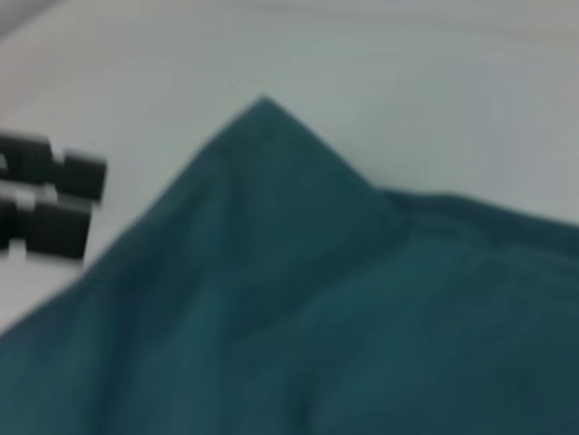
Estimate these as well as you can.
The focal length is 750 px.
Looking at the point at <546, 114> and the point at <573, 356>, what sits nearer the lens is the point at <573, 356>.
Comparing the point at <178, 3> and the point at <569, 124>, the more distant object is the point at <178, 3>.
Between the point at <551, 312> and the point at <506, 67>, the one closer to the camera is the point at <551, 312>.
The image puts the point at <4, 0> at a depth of 725 millimeters.
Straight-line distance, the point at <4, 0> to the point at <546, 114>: 571 millimeters.
